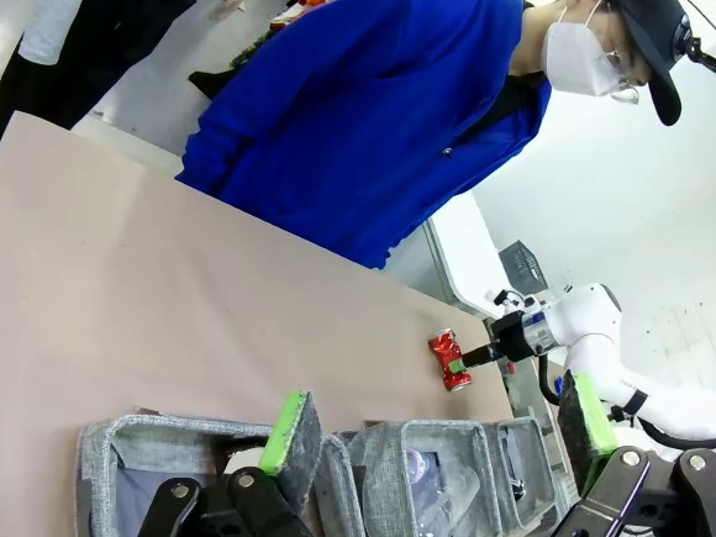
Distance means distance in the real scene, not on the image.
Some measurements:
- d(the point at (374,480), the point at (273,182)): 16.6 inches.
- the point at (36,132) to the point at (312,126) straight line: 13.7 inches.
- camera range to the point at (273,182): 24.7 inches.
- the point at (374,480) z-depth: 18.1 inches.
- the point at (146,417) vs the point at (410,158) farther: The point at (410,158).
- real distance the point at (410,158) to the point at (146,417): 18.3 inches.
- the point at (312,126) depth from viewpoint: 22.6 inches.
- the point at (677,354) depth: 72.8 inches.
